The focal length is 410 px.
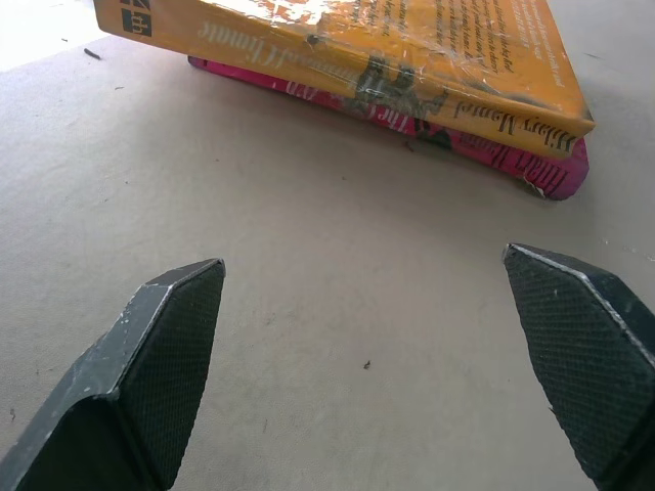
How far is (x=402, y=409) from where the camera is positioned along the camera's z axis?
136mm

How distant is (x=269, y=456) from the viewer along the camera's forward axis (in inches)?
4.73

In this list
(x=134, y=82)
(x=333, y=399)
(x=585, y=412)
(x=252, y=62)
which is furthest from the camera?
(x=134, y=82)

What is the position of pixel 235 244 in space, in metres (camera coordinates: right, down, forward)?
(-0.036, -0.001, 0.161)

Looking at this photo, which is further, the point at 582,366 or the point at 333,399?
the point at 333,399

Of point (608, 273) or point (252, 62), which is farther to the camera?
point (252, 62)

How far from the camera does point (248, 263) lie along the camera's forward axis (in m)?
0.157

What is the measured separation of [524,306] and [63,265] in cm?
14.6

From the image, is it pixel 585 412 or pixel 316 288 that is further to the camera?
pixel 316 288

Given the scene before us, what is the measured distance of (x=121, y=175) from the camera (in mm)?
169

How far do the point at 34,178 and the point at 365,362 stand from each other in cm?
14.8

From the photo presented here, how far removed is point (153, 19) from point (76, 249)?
0.096 meters

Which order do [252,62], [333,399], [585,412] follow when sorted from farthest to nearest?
[252,62]
[333,399]
[585,412]

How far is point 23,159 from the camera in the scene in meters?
0.163

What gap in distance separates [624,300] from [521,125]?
117mm

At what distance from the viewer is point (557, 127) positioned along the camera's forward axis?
163 millimetres

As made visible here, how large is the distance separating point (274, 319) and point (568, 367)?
9.5cm

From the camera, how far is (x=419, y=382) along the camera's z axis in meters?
0.143

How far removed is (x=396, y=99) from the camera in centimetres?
16.3

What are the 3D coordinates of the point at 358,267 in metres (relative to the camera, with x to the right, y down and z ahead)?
(0.013, 0.008, 0.167)

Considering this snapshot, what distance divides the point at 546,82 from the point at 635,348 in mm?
153

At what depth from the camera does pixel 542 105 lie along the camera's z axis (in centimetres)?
16.2

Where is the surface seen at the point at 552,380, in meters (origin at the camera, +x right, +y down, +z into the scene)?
(0.046, 0.027, 0.081)
